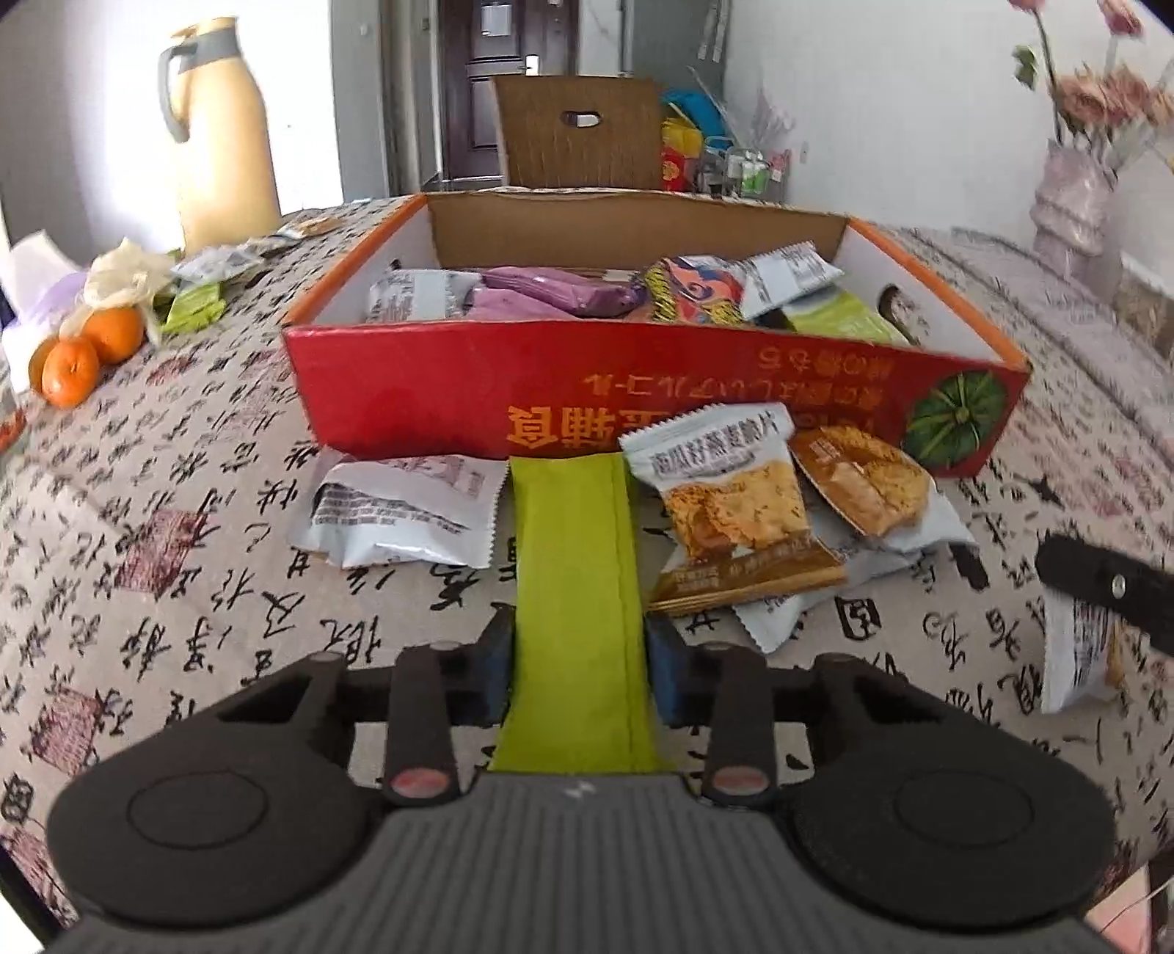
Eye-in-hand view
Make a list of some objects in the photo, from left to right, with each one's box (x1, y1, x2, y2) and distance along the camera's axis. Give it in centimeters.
yellow thermos jug: [158, 17, 280, 255]; 39.4 cm
green snack packet: [161, 283, 227, 335]; 33.6 cm
red cardboard box: [285, 192, 1030, 476]; 19.9 cm
white snack packet: [290, 448, 508, 569]; 18.4 cm
white snack packet: [365, 269, 483, 324]; 25.8 cm
purple snack packet: [465, 286, 579, 321]; 24.6 cm
purple snack packet: [482, 266, 641, 318]; 28.6 cm
green snack packet: [491, 454, 666, 774]; 12.5 cm
brown wooden chair: [492, 75, 662, 190]; 101.2 cm
oatmeal snack packet: [620, 404, 845, 615]; 18.5 cm
white snack packet: [734, 500, 920, 655]; 16.5 cm
white snack packet: [737, 241, 845, 321]; 27.0 cm
green snack packet: [781, 287, 909, 345]; 24.3 cm
oatmeal snack packet: [790, 426, 933, 538]; 17.3 cm
white snack packet: [876, 484, 977, 555]; 17.5 cm

